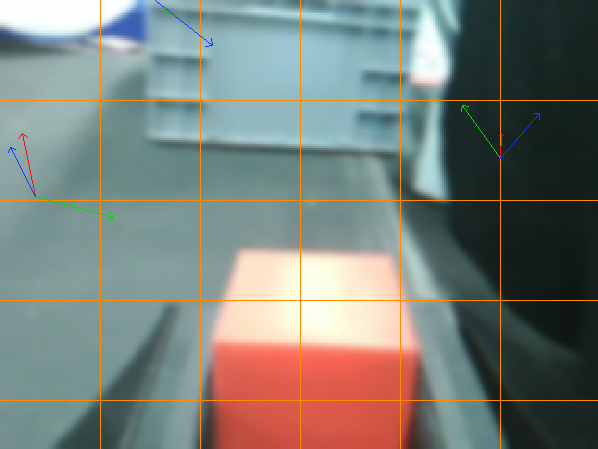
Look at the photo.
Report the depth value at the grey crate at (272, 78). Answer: It's about 814 mm away.
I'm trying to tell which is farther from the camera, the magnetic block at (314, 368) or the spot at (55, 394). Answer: It's the spot at (55, 394).
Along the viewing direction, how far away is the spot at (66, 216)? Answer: It's 614 mm away.
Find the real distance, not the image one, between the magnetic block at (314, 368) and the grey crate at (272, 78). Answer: The distance is about 768 mm.
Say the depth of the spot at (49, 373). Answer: Somewhere near 410 mm.
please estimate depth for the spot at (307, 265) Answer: Somewhere near 108 mm.
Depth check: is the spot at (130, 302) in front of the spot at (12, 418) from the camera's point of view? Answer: nope
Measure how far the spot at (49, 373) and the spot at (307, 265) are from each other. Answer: Around 367 mm, point to point.
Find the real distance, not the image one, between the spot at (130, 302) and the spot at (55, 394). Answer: 111 mm
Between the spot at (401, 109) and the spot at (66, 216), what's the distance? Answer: Looks like 523 mm.
